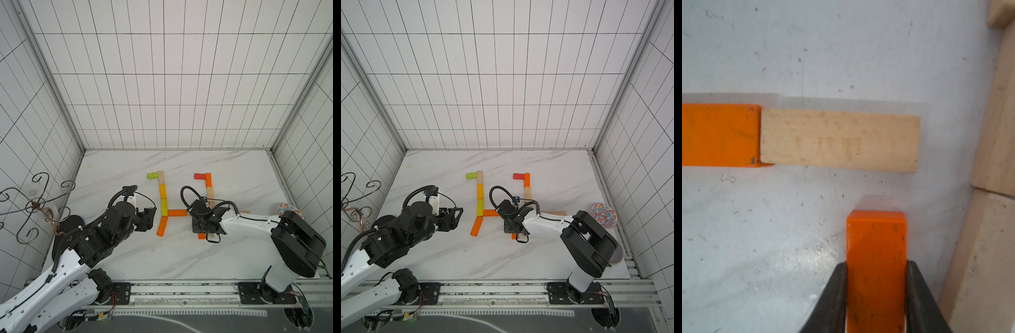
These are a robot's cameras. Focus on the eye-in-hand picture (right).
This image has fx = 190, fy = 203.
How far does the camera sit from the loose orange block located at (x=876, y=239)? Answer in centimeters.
About 8.5 centimeters
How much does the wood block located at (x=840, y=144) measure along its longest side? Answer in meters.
About 0.076 meters
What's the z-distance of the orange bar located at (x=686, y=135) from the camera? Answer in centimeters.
About 9.2 centimeters
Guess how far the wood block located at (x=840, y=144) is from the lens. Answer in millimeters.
About 89 millimeters
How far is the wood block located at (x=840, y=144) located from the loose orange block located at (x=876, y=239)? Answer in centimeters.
About 4.4 centimeters
